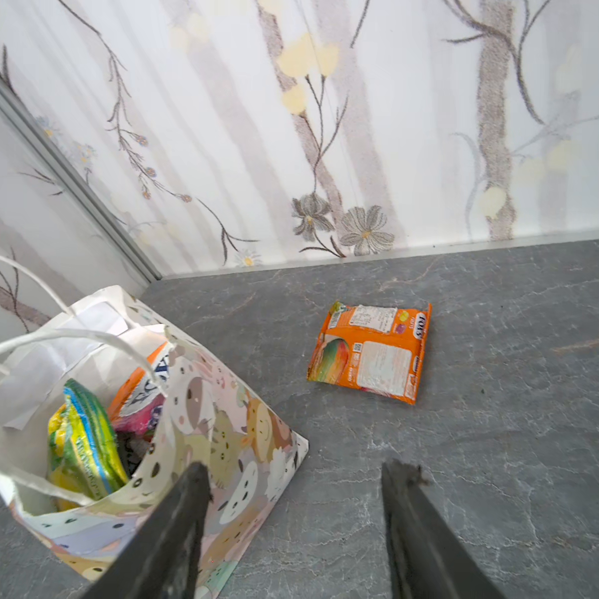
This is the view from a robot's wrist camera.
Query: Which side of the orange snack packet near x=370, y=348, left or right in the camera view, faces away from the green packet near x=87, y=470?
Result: Right
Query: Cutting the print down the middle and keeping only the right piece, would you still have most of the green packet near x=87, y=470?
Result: No
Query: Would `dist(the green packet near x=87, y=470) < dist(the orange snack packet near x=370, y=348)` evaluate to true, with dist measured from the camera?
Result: Yes
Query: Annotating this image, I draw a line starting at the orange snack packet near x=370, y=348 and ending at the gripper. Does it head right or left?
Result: Left
